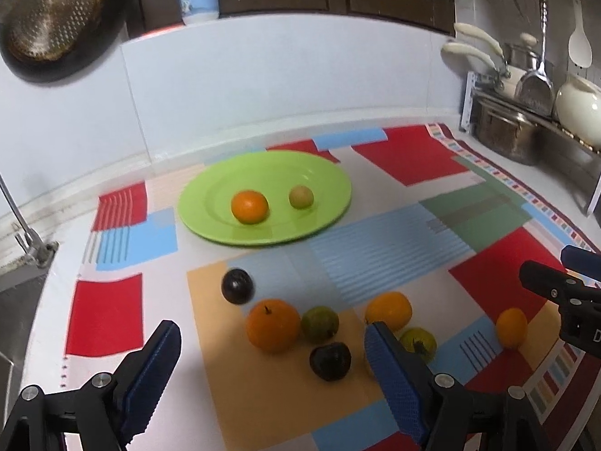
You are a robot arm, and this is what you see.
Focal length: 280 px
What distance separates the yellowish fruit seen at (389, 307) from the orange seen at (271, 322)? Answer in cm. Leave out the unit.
8.6
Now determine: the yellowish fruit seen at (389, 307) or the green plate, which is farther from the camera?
green plate
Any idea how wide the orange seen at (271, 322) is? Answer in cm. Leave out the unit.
3.7
